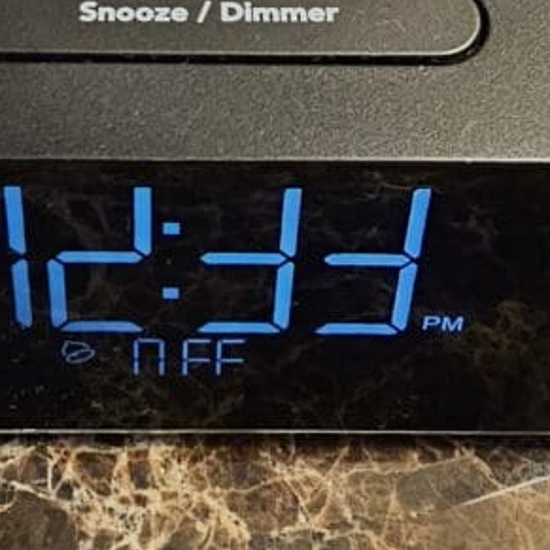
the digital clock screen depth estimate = 9.6 inches
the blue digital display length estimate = 1.7 inches
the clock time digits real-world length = 1.7 inches
